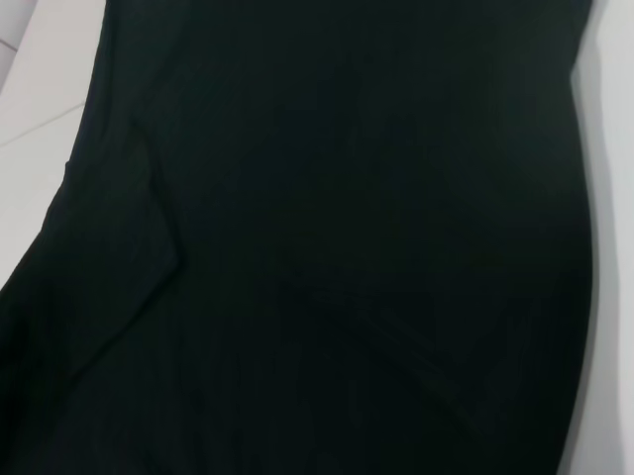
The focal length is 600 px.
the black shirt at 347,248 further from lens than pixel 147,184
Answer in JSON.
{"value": false}
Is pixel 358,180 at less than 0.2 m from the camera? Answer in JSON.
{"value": false}
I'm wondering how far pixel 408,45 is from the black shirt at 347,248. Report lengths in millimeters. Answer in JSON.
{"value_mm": 115}
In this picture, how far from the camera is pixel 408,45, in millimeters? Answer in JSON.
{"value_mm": 320}
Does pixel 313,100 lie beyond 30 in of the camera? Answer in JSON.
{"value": false}
